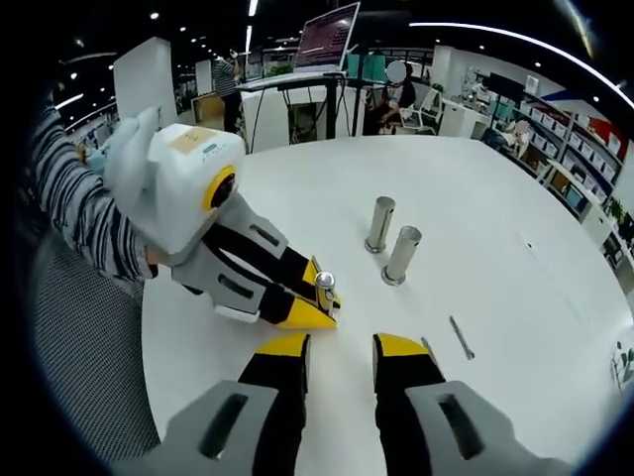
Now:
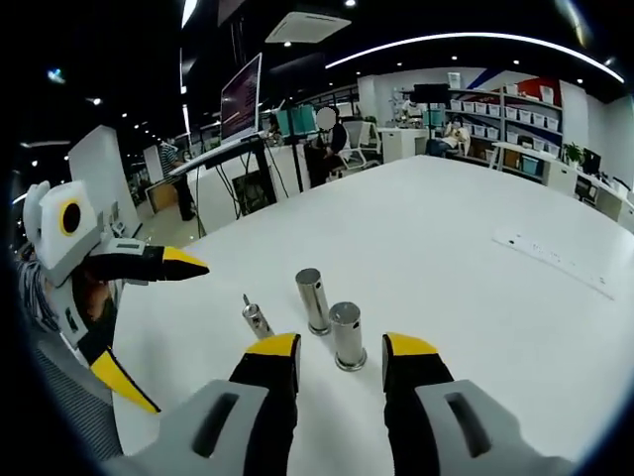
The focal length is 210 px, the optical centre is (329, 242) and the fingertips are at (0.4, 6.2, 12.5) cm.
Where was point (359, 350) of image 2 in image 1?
[403, 271]
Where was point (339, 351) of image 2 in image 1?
[389, 265]
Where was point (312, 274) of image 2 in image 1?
[389, 201]
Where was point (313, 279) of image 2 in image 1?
[390, 205]
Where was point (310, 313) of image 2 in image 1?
[372, 233]
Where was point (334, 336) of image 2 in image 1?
[391, 250]
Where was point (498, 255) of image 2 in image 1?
[515, 251]
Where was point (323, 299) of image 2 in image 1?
[388, 224]
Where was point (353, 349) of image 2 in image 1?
[401, 267]
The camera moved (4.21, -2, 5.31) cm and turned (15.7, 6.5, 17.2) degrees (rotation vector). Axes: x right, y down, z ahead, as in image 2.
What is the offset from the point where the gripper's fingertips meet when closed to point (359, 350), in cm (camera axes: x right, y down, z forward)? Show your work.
Match in image 1: (403, 271)
Lens distortion: too large to triangulate
Estimated depth: about 13.8 cm
Right of the camera: about 2.1 cm
Down from the camera: about 7.9 cm
From the fingertips = (right, down, depth) - fingertips = (2.1, 7.9, 13.8) - (0.4, 6.2, 12.5) = (1.7, 1.7, 1.3) cm
Would the fingertips close on that exact spot? maybe
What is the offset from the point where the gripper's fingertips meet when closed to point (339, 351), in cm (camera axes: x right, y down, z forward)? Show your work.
Match in image 1: (389, 265)
Lens distortion: too large to triangulate
Estimated depth: about 13.7 cm
Right of the camera: about 0.7 cm
Down from the camera: about 7.8 cm
From the fingertips = (right, down, depth) - fingertips = (0.7, 7.8, 13.7) - (0.4, 6.2, 12.5) = (0.3, 1.6, 1.2) cm
Would the fingertips close on that exact spot? maybe
